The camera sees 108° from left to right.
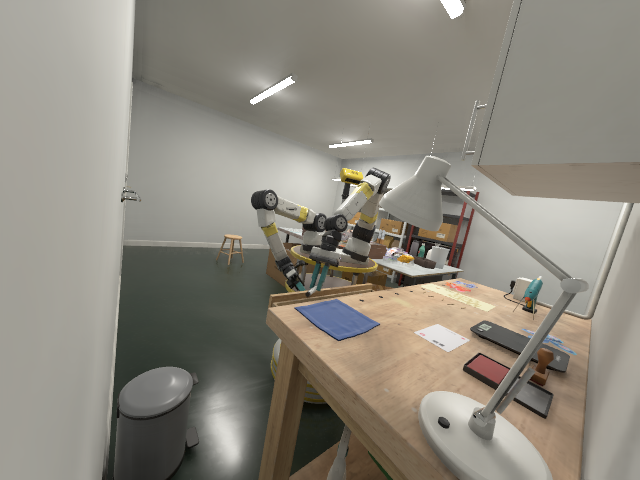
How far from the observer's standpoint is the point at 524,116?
0.566 metres

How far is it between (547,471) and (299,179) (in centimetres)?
575.2

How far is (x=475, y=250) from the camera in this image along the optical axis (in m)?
3.892

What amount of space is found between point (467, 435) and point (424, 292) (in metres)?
0.819

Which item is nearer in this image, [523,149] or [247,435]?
[523,149]

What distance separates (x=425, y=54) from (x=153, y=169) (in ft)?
13.745

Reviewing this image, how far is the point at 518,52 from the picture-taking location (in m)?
0.580

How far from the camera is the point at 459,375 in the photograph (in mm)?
522

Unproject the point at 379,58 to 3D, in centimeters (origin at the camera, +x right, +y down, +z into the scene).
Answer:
(53.8, -164.3, 210.6)

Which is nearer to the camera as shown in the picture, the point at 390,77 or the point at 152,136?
the point at 390,77

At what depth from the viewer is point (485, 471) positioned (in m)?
0.299

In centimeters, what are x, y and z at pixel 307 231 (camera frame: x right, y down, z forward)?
(-7.9, -5.3, 146.3)

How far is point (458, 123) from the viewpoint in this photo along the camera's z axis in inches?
121.65

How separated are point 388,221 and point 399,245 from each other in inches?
22.57

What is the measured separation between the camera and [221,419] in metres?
1.238

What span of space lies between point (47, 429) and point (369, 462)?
3.896ft

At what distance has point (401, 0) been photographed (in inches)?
59.72

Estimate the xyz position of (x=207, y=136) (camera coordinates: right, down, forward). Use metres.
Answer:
(-2.078, -1.911, 4.298)

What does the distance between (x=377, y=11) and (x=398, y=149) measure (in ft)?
10.716

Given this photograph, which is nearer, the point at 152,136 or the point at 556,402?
the point at 556,402

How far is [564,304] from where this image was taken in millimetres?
284

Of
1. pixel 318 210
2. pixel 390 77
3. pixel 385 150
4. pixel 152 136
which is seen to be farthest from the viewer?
pixel 318 210

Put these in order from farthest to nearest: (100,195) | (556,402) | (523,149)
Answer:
1. (523,149)
2. (556,402)
3. (100,195)
